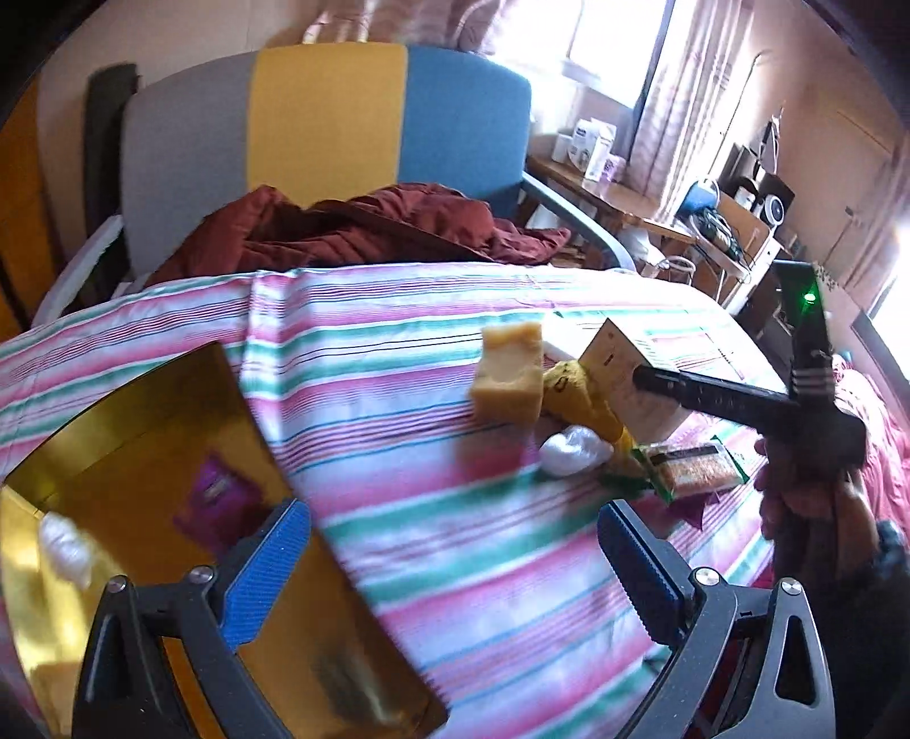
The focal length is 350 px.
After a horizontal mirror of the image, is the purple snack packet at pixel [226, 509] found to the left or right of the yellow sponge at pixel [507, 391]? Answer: right
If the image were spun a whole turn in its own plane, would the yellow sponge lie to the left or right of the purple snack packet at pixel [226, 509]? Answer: right
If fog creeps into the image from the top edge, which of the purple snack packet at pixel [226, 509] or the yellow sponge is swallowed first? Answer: the yellow sponge
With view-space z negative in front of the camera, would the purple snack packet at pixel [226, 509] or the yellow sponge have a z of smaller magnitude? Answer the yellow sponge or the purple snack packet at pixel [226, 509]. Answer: the purple snack packet
